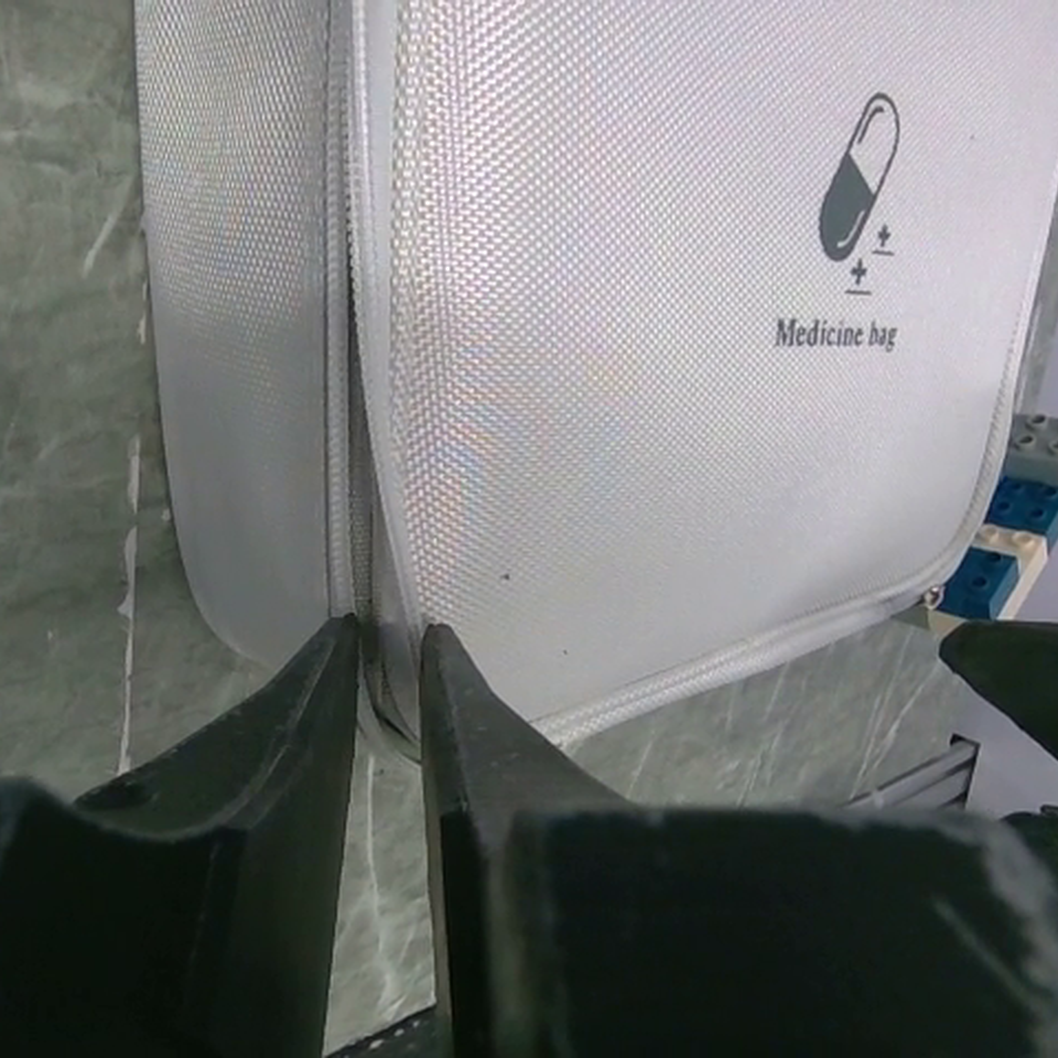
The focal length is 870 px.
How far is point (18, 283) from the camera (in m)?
0.182
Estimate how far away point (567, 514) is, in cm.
16.3
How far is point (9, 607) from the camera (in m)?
0.196
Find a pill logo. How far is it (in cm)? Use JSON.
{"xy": [858, 181], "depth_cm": 19.2}
